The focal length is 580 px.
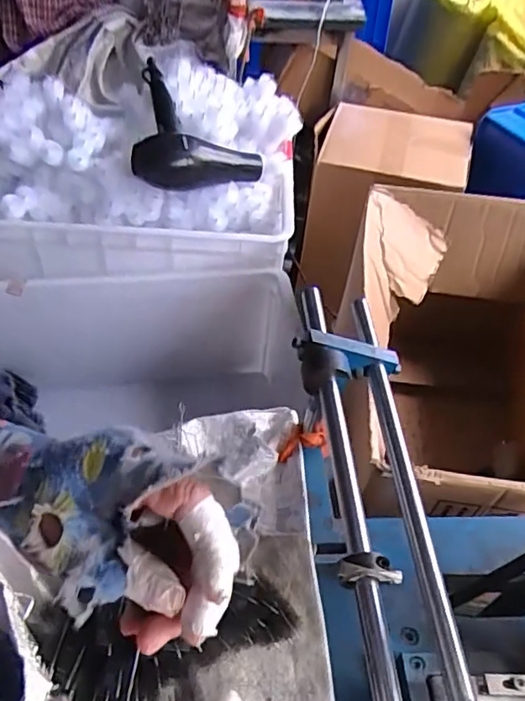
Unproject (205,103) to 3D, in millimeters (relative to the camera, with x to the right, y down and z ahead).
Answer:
(-106, -426, 1086)

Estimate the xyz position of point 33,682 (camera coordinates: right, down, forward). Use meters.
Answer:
(-0.137, 0.198, 0.313)

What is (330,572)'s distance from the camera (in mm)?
467

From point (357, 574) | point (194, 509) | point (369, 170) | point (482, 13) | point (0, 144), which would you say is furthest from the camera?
point (482, 13)

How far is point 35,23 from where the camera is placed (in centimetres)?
129.0

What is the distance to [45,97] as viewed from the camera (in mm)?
1057

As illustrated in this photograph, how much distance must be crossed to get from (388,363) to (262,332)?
561 millimetres

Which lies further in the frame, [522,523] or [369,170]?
[369,170]

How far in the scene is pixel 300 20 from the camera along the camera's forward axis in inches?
54.55

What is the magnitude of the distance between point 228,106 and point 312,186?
0.314m

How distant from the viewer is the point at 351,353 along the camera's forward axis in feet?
1.638

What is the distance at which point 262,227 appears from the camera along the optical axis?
3.331 ft

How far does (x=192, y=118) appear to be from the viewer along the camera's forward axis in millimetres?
1072

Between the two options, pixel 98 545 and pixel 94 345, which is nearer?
pixel 98 545

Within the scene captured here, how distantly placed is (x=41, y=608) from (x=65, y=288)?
28.24 inches

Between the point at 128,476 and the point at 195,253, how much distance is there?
30.94 inches

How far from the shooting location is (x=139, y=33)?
50.56 inches

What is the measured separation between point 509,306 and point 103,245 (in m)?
0.670

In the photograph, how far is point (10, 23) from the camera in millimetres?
1290

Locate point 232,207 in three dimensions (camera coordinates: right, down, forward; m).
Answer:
(-0.057, -0.243, 1.053)

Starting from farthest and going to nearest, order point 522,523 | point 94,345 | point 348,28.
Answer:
1. point 348,28
2. point 94,345
3. point 522,523

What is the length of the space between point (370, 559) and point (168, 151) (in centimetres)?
78.9

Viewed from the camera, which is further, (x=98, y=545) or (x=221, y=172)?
(x=221, y=172)
